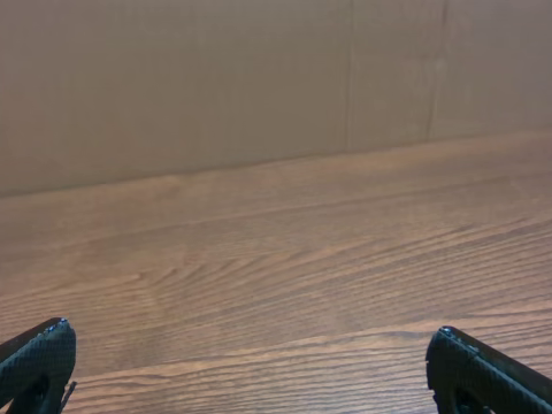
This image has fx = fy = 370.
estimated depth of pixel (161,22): 500 millimeters.
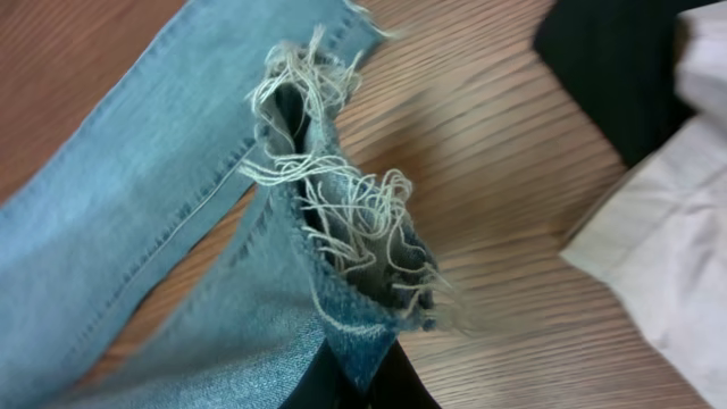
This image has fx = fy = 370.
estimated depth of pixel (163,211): 350 millimeters.
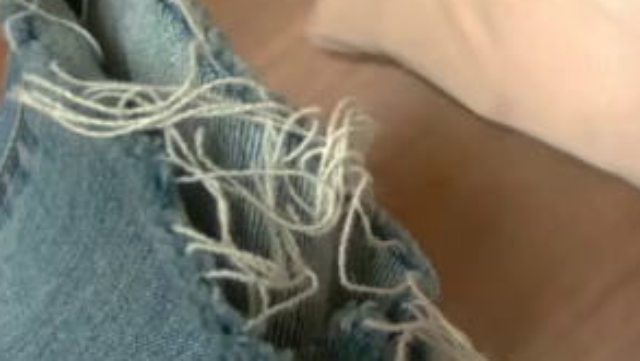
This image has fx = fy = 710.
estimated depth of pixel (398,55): 287 millimeters.
